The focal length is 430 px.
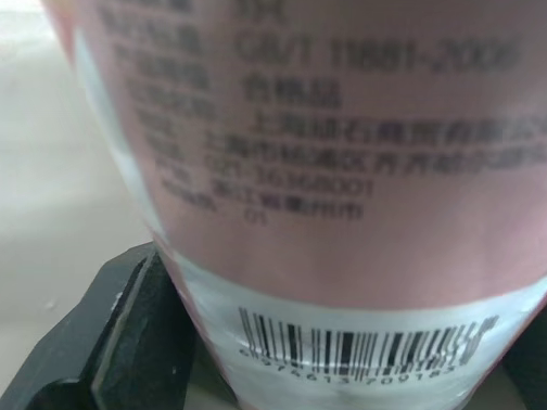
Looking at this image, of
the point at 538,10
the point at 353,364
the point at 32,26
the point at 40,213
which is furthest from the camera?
the point at 32,26

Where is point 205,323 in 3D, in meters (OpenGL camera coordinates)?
(-0.010, -0.017, -0.062)

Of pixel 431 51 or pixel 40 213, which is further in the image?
pixel 40 213

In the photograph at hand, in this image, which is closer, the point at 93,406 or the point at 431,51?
the point at 431,51

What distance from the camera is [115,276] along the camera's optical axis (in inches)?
2.67

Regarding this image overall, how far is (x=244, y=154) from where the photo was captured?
4.1 centimetres

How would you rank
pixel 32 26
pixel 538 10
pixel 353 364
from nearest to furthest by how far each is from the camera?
pixel 538 10 < pixel 353 364 < pixel 32 26

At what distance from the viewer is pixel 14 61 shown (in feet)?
0.538

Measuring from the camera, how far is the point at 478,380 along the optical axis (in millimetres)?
64

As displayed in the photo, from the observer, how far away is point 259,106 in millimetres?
38

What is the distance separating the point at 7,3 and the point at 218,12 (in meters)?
0.203

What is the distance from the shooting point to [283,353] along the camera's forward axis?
0.182 ft

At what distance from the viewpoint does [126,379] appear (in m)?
0.058

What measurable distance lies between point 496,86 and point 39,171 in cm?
12.0

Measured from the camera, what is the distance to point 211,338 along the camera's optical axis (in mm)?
64

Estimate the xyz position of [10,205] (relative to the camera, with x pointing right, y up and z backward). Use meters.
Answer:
(-0.068, 0.000, -0.112)

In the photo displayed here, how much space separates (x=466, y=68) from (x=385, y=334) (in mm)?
32

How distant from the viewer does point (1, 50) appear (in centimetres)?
17.0

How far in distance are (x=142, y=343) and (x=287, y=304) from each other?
0.025 meters

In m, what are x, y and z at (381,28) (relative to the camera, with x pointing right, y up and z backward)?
(0.008, 0.013, -0.032)

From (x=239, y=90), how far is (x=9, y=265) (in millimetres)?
88

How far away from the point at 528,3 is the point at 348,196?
0.021 meters

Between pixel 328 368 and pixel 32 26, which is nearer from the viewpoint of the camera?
pixel 328 368
